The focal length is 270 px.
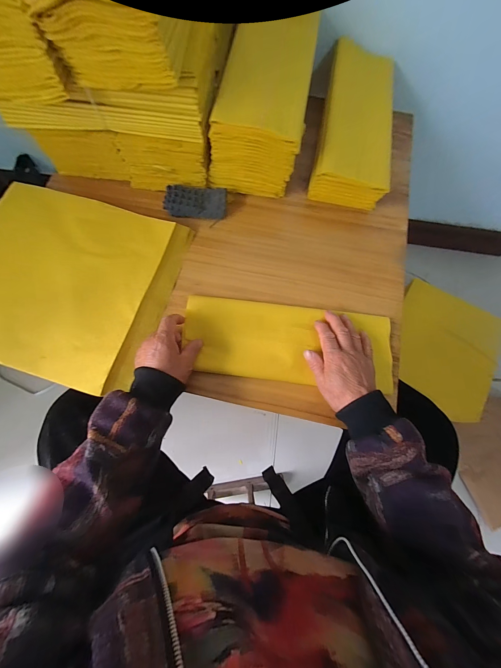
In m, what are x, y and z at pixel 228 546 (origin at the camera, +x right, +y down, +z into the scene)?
(-0.022, 0.211, 0.263)

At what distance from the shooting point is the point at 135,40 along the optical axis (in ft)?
0.96

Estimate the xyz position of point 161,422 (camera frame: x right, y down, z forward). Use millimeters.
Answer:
(-106, 105, 316)

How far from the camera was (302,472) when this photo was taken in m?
0.77

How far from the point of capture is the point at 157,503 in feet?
1.37

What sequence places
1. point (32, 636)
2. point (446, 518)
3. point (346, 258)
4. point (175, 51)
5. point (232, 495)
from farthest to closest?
1. point (232, 495)
2. point (346, 258)
3. point (175, 51)
4. point (446, 518)
5. point (32, 636)

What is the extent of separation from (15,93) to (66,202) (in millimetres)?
145

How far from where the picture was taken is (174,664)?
151 millimetres

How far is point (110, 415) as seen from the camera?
29.6cm

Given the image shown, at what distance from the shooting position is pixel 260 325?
1.335ft

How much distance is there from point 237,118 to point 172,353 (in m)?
0.35

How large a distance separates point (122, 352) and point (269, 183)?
372mm

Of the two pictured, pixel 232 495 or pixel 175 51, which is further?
pixel 232 495

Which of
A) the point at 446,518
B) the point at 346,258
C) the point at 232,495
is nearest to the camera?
the point at 446,518

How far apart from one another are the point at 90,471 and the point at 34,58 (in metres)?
0.47

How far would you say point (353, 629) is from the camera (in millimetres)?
188

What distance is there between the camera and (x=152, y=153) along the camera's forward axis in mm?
438

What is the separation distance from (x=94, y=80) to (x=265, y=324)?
0.39 metres

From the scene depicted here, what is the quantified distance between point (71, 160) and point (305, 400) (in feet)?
1.90

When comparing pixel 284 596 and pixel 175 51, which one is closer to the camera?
pixel 284 596

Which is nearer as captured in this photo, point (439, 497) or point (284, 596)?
point (284, 596)

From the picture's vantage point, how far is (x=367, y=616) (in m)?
0.20

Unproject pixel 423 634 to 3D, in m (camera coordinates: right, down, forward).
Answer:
(0.116, 0.201, 0.178)
